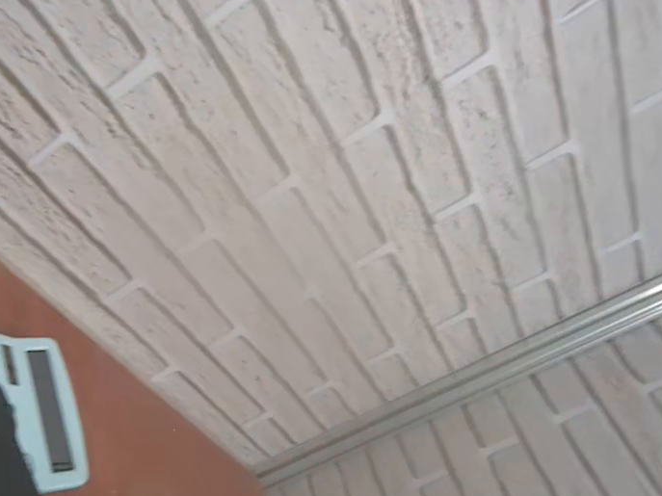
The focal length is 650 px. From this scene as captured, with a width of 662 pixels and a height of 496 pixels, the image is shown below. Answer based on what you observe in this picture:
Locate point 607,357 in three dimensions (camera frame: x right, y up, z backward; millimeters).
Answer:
(324, -136, -915)

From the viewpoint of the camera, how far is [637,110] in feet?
2.372

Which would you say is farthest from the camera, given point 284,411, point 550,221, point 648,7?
point 284,411

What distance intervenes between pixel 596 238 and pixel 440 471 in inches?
12.52

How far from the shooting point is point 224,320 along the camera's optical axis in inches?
28.98

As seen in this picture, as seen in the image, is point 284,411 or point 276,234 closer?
point 276,234

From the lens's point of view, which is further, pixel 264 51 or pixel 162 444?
pixel 162 444

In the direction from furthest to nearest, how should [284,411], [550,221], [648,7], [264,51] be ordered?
[284,411] > [550,221] > [648,7] > [264,51]

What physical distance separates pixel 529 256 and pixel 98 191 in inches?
19.28

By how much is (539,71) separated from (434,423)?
1.502ft

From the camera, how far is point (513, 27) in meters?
0.622

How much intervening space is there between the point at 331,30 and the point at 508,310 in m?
0.439

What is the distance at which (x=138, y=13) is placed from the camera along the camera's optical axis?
1.645 ft

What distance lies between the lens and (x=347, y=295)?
772mm

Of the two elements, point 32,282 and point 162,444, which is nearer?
point 32,282

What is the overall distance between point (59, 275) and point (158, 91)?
0.205m

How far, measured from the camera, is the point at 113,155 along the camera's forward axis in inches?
22.27

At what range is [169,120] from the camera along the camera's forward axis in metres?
0.566

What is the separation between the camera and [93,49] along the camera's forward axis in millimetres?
505

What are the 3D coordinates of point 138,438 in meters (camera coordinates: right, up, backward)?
(-0.195, -0.182, -0.622)

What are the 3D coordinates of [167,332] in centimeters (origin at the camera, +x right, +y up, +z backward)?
(-18.7, -9.0, -71.7)

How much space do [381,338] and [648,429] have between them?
1.006 feet

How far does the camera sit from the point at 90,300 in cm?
64.9
